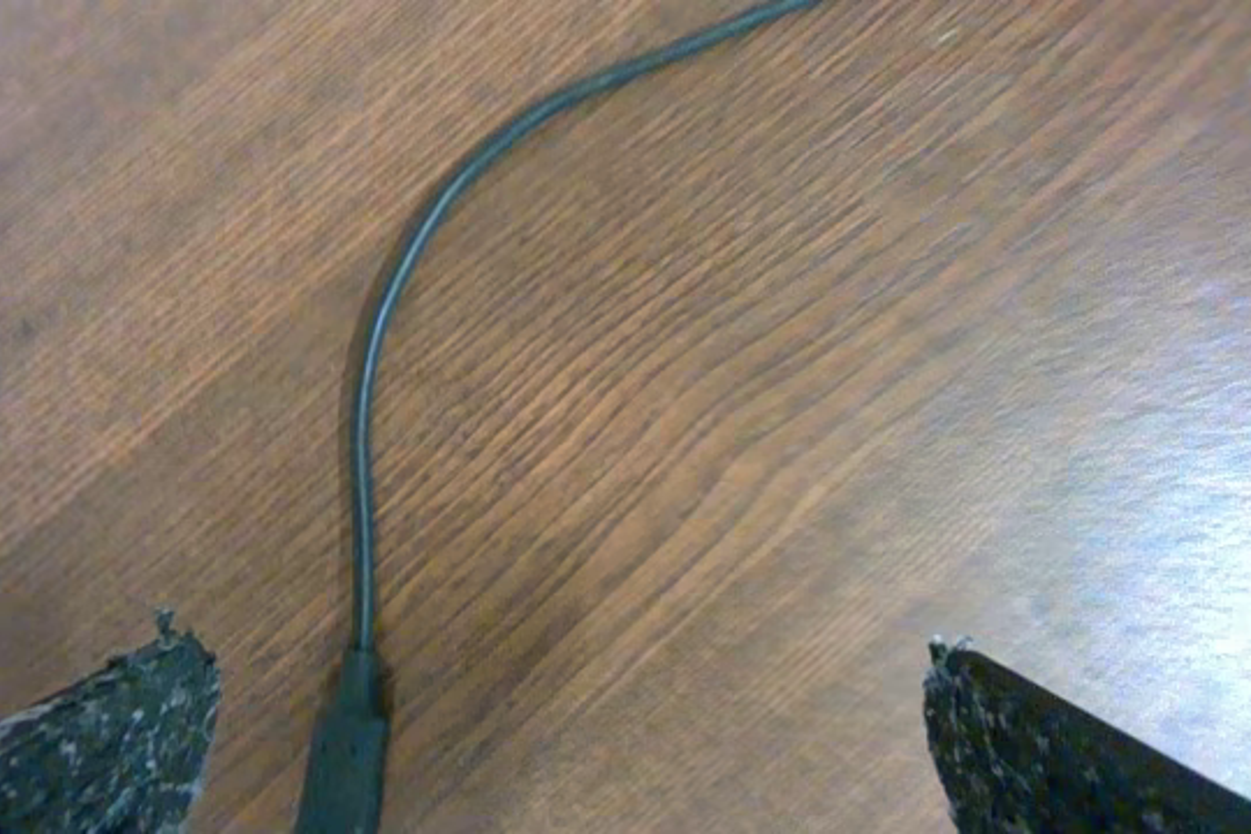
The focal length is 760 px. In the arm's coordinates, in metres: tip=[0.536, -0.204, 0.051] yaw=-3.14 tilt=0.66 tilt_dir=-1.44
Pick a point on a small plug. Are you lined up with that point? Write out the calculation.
Small plug: pixel (346, 754)
Spot straight below the gripper: (610, 642)
Offset right in the image ≈ -0.050 m
Offset up in the image ≈ -0.022 m
Image right, in the arm's axes = (cos(yaw), sin(yaw)) = (cos(-3.14), sin(-3.14)) = (-1.000, -0.002)
Image up, in the arm's axes = (-sin(yaw), cos(yaw)) = (0.002, -1.000)
Move = offset right · image right + offset up · image up = -0.050 · (-1.000, -0.002) + (-0.022) · (0.002, -1.000) = (0.050, 0.022) m
Target = tip + move = (0.536, -0.204) + (0.050, 0.022) = (0.586, -0.182) m
Length of the move = √(0.050² + 0.022²) = 0.055 m
Lined up (within 0.02 m)? 0.055 ≥ 0.02, so no
